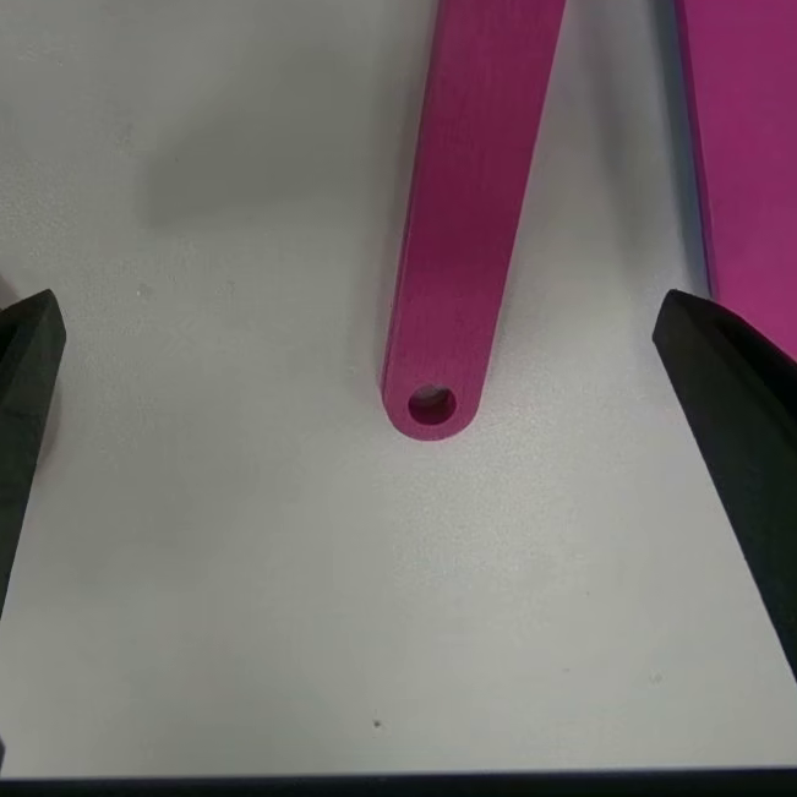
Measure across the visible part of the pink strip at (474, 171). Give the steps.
Physical span ≈ 1.8 cm
Opposite edges: (415, 160), (526, 182)
Span in the image = √((526 − 415)² + (182 − 160)²) = 113 px
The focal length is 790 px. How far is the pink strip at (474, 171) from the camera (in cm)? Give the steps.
Depth = focal length × physical span ÷ span in the image = 790 × 1.8 ÷ 113 = 12.6 cm
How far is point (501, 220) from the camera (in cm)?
13.2
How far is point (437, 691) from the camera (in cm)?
19.3
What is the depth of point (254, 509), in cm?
16.9
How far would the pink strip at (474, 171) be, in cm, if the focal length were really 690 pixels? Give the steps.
Depth = focal length × physical span ÷ span in the image = 690 × 1.8 ÷ 113 = 11.0 cm
